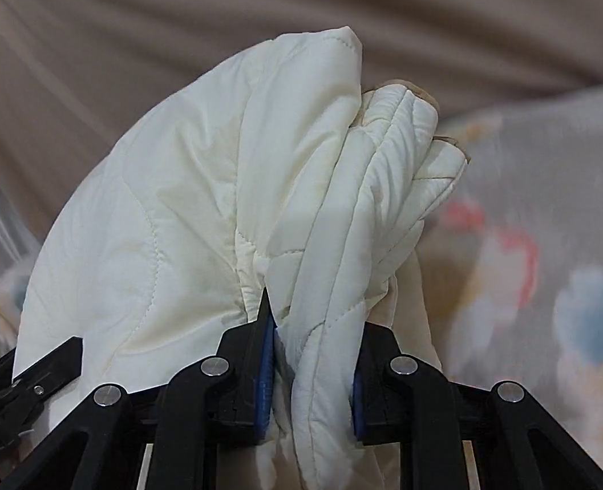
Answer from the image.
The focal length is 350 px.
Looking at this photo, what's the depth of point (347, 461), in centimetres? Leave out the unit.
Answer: 8.1
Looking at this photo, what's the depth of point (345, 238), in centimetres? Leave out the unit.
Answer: 9.7
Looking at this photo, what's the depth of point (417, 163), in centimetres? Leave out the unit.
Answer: 12.0
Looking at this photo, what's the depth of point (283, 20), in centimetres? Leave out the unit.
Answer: 29.3
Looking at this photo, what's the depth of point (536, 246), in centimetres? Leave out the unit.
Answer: 19.8
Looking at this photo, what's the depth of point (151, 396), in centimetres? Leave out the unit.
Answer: 7.7
